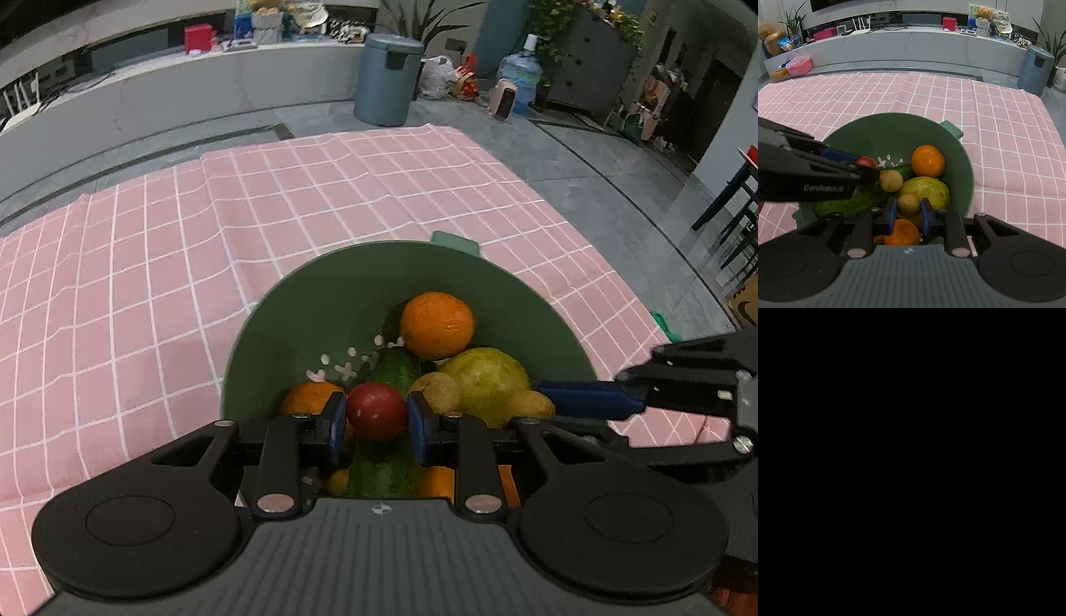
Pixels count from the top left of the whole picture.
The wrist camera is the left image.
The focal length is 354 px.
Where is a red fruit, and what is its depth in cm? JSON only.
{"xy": [377, 410], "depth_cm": 13.5}
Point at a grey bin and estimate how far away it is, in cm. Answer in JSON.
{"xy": [389, 79], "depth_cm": 118.7}
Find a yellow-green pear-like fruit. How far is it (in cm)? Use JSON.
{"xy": [488, 379], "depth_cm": 18.4}
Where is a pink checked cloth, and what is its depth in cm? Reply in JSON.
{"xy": [143, 285], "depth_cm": 24.7}
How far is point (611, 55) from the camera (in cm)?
175.0
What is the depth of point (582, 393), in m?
0.146
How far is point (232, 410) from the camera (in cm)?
13.4
